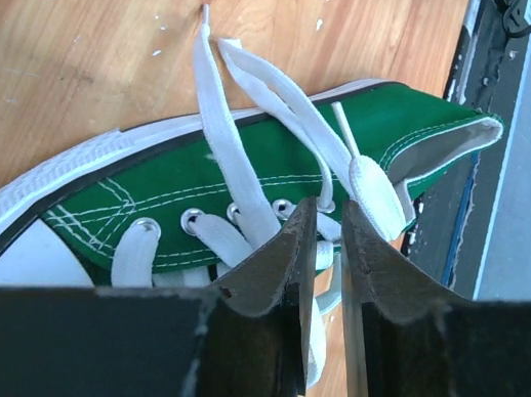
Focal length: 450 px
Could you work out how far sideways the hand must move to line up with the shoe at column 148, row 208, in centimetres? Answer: About 5.9 centimetres to the left, I think.
